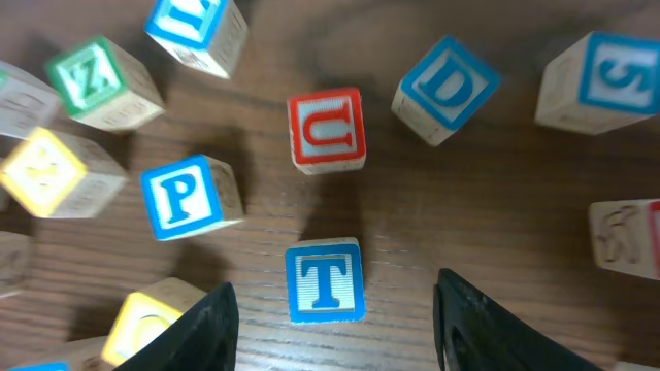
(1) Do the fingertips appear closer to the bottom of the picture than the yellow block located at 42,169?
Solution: yes
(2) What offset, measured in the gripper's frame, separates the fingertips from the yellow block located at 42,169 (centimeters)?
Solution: left: 12.4; up: 1.7; forward: 6.1
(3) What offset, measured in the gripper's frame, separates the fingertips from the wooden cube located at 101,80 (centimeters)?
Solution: left: 10.0; up: 5.2; forward: 8.0
